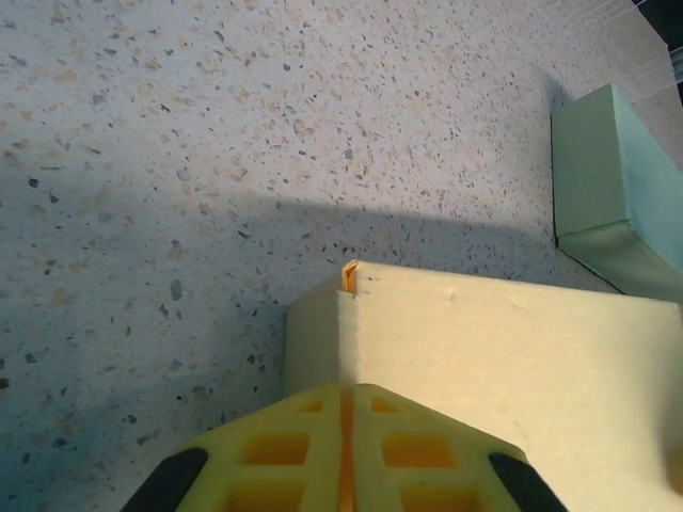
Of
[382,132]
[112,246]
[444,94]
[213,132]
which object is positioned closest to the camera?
[112,246]

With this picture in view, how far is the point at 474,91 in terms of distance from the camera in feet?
0.771

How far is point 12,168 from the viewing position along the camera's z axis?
0.314 ft

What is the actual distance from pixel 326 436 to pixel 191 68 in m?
0.116

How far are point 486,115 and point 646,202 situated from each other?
0.394 ft

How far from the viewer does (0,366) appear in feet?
0.287

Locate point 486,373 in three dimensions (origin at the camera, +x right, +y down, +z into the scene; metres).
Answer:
(0.042, 0.035, 0.121)

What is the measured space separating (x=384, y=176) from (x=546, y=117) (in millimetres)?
184

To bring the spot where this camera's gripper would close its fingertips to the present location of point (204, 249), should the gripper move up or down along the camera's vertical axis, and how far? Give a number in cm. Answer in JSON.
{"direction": "up", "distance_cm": 3.6}

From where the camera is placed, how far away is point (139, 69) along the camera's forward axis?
4.68 inches

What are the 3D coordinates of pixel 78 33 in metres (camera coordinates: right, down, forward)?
(-0.071, -0.060, 0.111)

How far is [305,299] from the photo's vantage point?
12.1cm

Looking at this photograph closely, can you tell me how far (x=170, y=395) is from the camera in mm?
107

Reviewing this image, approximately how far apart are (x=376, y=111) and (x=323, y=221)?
2.45 inches

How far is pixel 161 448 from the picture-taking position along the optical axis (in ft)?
0.337

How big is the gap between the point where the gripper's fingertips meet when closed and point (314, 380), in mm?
16

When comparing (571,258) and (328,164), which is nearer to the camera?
(328,164)

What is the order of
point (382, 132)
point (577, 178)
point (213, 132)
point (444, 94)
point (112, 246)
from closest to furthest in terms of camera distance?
point (112, 246), point (213, 132), point (382, 132), point (444, 94), point (577, 178)

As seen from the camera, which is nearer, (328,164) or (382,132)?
(328,164)

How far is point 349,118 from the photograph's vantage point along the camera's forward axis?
168 mm

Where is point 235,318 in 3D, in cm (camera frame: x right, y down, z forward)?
(-3.1, 1.8, 12.1)

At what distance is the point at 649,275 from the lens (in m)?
0.277

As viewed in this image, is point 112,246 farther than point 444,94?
No

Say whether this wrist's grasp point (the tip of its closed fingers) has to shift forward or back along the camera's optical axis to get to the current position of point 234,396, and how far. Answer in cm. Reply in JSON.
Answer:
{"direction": "forward", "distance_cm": 2.4}

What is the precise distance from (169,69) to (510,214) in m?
0.184

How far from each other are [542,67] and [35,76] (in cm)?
31.6

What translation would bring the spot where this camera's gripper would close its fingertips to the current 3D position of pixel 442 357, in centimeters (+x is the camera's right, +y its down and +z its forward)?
(2.6, -0.6, 2.1)
